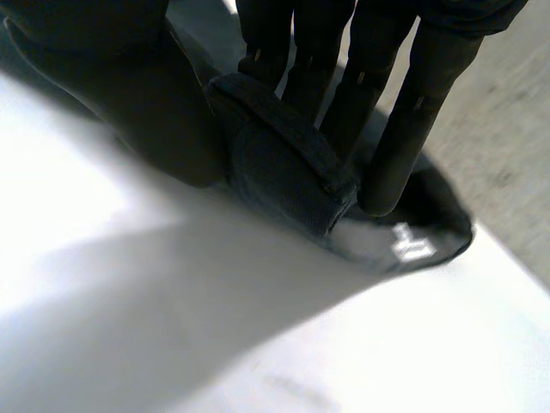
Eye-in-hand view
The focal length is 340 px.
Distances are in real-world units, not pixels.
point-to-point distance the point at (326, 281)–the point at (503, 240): 467 mm.
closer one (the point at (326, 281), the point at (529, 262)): The point at (326, 281).
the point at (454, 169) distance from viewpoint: 566 mm.
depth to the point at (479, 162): 539 mm.
